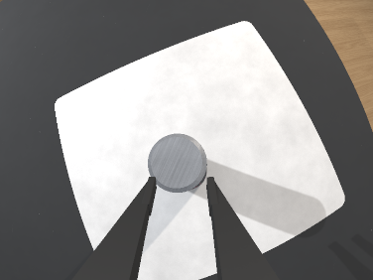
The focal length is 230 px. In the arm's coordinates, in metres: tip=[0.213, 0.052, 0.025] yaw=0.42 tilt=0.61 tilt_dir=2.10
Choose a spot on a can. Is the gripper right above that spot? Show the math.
Can: pixel (178, 163)
Going straight down, the gripper lands at: (185, 183)
Error right in the picture ≈ -0.007 m
Error up in the picture ≈ 0.017 m
Picture right, in the arm's axes = (cos(yaw), sin(yaw)) = (cos(0.42), sin(0.42)) = (0.913, 0.408)
Picture up, in the arm's axes = (-sin(yaw), cos(yaw)) = (-0.408, 0.913)
Move = error right · picture right + error up · picture up = -0.007 · (0.913, 0.408) + 0.017 · (-0.408, 0.913) = (-0.013, 0.013) m
Goal = tip + move = (0.213, 0.052) + (-0.013, 0.013) = (0.200, 0.065) m
Distance to move = √((-0.013)² + 0.013²) = 0.018 m
Lined up (within 0.02 m)? 0.018 < 0.02, so yes
